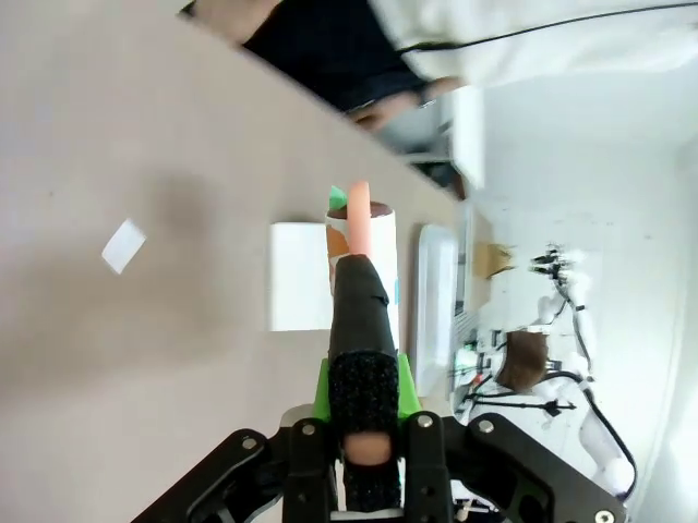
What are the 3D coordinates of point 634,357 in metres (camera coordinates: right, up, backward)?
(2.772, -0.762, -3.207)

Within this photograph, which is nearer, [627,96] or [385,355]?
[385,355]

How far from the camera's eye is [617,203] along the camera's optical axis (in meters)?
3.301

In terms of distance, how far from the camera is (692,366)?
2.563 meters

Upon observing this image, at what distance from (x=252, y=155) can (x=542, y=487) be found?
32.8cm

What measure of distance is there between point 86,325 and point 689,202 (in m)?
4.288

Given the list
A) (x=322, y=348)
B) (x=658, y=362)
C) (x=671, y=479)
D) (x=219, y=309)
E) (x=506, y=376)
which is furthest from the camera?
(x=658, y=362)

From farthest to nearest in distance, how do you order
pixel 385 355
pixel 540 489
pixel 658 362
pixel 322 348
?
pixel 658 362 > pixel 322 348 > pixel 385 355 > pixel 540 489

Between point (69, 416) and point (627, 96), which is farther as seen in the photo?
point (627, 96)

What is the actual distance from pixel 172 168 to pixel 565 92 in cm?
354.9

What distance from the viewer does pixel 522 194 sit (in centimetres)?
382.9

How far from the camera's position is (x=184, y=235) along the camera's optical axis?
0.270 m

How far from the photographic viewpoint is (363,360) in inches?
4.17

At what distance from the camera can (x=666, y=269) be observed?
304.1 cm

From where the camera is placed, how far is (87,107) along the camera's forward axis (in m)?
0.181

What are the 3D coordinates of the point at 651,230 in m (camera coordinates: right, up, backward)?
(2.925, 0.509, -3.120)

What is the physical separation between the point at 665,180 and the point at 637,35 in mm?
3854

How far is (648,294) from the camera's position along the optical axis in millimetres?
3152

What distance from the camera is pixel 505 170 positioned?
3.917 metres

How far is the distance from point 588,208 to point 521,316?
1.316 meters

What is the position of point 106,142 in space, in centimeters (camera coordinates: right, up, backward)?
(-15.5, 8.7, -19.9)

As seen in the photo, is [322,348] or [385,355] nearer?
[385,355]

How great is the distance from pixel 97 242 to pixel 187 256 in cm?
7.6
